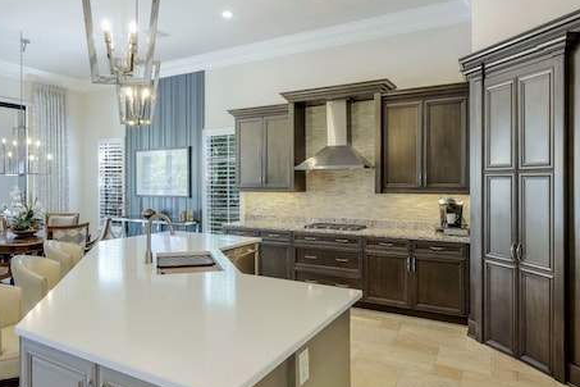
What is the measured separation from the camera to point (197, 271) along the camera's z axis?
2738mm

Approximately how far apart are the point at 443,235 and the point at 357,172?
52.6 inches

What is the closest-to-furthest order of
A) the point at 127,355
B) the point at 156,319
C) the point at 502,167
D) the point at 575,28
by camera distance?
the point at 127,355 < the point at 156,319 < the point at 575,28 < the point at 502,167

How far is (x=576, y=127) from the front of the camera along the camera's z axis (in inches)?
125

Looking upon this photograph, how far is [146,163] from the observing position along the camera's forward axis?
714 centimetres

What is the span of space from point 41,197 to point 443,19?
271 inches

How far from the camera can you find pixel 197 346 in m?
1.46

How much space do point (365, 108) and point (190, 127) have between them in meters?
2.96

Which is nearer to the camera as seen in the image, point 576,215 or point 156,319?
point 156,319

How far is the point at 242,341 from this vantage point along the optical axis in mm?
1521

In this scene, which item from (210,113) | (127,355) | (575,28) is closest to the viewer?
(127,355)

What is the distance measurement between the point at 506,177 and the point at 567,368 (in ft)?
4.92

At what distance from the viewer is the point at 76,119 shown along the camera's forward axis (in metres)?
7.76

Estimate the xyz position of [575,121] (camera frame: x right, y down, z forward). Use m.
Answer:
(2.05, -0.53, 3.17)

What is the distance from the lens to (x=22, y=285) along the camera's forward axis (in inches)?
96.6

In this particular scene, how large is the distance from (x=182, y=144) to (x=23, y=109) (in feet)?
9.85

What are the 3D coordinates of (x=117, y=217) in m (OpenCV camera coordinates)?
(-3.25, 0.44, 7.43)

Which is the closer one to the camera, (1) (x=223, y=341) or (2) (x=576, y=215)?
(1) (x=223, y=341)

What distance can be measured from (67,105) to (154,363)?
7644 millimetres

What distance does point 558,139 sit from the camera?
3.24 meters

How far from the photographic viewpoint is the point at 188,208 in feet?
22.0

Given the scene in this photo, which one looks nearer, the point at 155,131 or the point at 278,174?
the point at 278,174

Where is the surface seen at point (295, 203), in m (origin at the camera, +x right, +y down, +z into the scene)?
(0.05, 0.13, 5.89)
